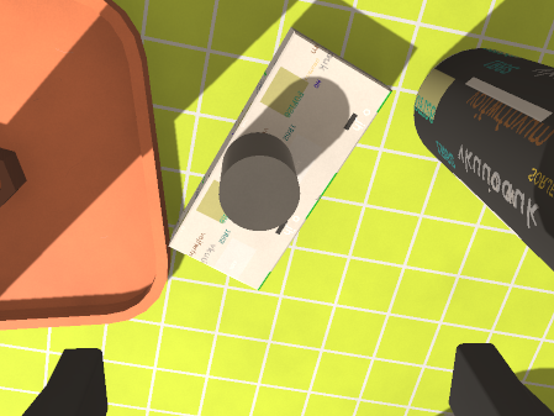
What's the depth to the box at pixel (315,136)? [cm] 23.2
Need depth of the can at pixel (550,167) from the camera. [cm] 14.2
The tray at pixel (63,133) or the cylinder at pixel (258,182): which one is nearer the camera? cylinder
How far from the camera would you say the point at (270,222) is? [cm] 21.2
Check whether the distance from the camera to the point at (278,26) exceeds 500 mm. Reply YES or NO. NO.
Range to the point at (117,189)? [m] 0.256
